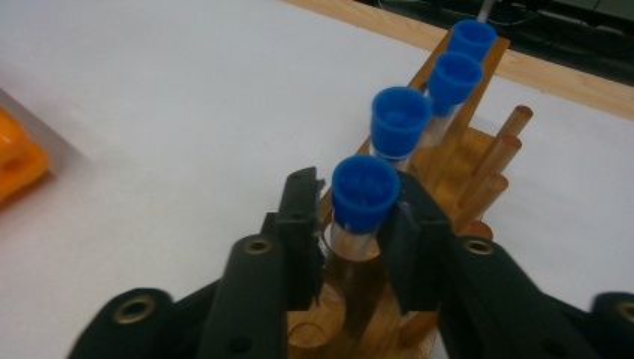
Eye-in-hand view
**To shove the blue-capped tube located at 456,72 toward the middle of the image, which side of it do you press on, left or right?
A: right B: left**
A

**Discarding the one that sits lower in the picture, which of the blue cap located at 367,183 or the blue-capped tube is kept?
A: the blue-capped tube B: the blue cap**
A

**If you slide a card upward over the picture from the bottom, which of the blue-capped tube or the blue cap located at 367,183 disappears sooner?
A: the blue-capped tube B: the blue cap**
B

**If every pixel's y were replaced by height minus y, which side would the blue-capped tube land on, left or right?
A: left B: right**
B

